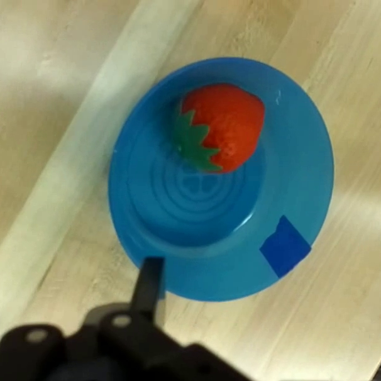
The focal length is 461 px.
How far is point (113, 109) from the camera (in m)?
0.247
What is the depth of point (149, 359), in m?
0.095
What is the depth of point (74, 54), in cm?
23.5
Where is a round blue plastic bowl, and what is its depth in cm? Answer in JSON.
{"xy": [299, 170], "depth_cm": 26.5}
